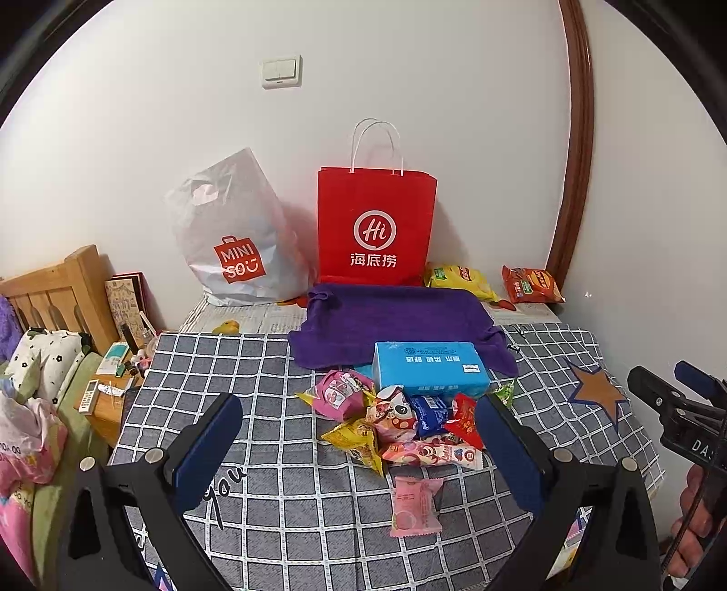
Looking through the camera, point (419, 298) is about 59.8 centimetres away.
Looking through the camera, the blue tissue box seen at (430, 368) is about 35.9 centimetres away.
Looking through the camera, the red paper bag seen at (375, 227) is about 53.4 centimetres away.
Looking through the camera, the checked desk seen at (227, 364) is about 41.7 centimetres away.
Looking through the camera, point (261, 531) is about 21.5 centimetres away.
Looking through the camera, point (281, 143) is about 52.5 centimetres away.
Going straight from the checked desk seen at (227, 364) to point (483, 501) covers 41.9 centimetres.
The Euclidean distance from the blue tissue box seen at (430, 368) to the red paper bag seen at (375, 227) measures 30.7 centimetres.
